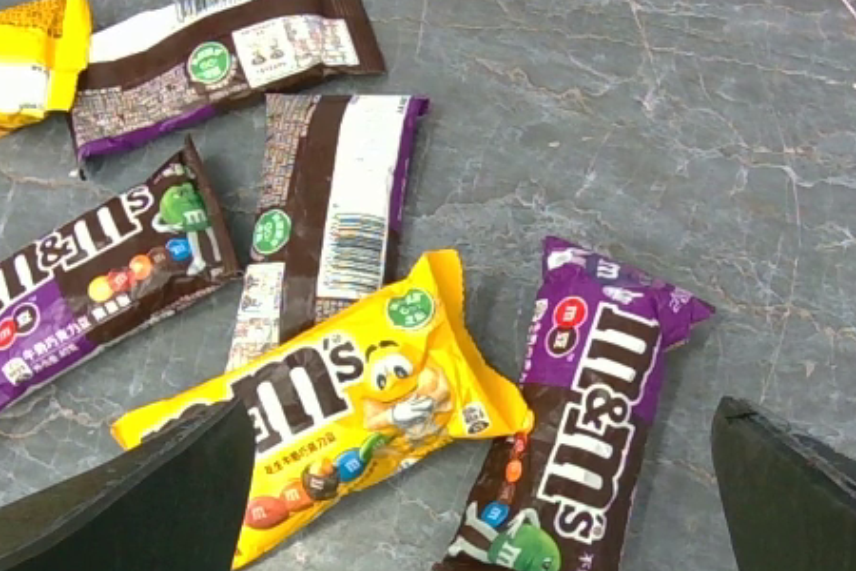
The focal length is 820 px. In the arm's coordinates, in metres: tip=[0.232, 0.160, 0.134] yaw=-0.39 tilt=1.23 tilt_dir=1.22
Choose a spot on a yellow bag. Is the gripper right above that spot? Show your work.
Yellow bag: pixel (335, 400)
Going straight down, the gripper lands at: (515, 493)
Error right in the image ≈ -0.056 m
Error up in the image ≈ 0.029 m
Image right, in the arm's axes = (cos(yaw), sin(yaw)) = (cos(-0.39), sin(-0.39)) = (0.925, -0.380)
Image up, in the arm's axes = (-sin(yaw), cos(yaw)) = (0.380, 0.925)
Move = error right × image right + error up × image up = -0.056 × (0.925, -0.380) + 0.029 × (0.380, 0.925) = (-0.041, 0.048) m
Target = tip + move = (0.232, 0.160) + (-0.041, 0.048) = (0.191, 0.208) m
Distance to move = √((-0.041)² + 0.048²) = 0.063 m
Lined up (within 0.02 m)? 0.063 ≥ 0.02, so no
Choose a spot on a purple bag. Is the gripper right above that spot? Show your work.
Purple bag: pixel (581, 438)
Going straight down, the gripper lands at: (515, 493)
Error right in the image ≈ 0.020 m
Error up in the image ≈ 0.016 m
Image right, in the arm's axes = (cos(yaw), sin(yaw)) = (cos(-0.39), sin(-0.39)) = (0.925, -0.380)
Image up, in the arm's axes = (-sin(yaw), cos(yaw)) = (0.380, 0.925)
Move = error right × image right + error up × image up = 0.020 × (0.925, -0.380) + 0.016 × (0.380, 0.925) = (0.025, 0.007) m
Target = tip + move = (0.232, 0.160) + (0.025, 0.007) = (0.257, 0.167) m
Distance to move = √(0.025² + 0.007²) = 0.026 m
Lined up (within 0.02 m)? 0.026 ≥ 0.02, so no
